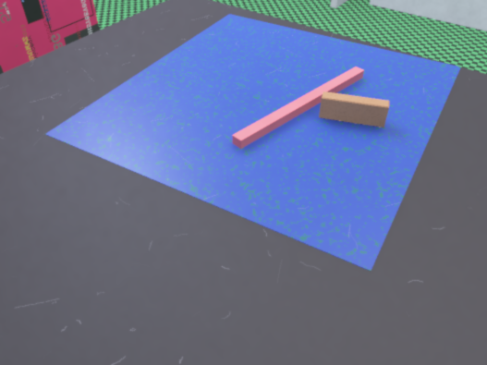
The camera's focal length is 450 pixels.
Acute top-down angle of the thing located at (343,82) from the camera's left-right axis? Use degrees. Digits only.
44
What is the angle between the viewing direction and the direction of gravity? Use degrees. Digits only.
48
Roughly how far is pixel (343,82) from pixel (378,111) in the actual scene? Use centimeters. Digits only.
6.6
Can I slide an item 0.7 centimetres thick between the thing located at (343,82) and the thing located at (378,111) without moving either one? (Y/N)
Y.
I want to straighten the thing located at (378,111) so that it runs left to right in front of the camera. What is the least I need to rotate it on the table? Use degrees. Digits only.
15
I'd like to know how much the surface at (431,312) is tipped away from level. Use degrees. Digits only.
0
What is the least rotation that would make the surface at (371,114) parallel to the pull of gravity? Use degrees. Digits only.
0
